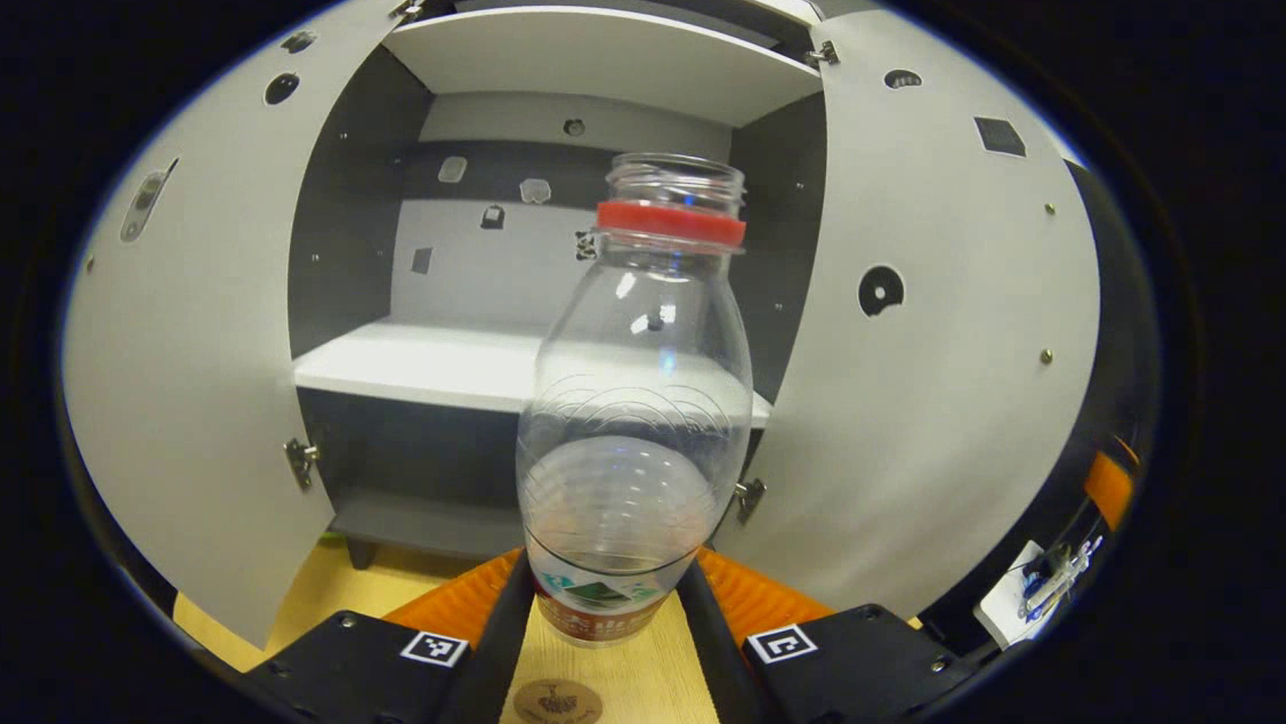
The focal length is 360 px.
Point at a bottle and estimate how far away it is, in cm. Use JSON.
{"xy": [636, 415], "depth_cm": 7.2}
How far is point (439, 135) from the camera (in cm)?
39.3
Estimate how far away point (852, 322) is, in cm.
22.9
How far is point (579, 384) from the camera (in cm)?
7.5
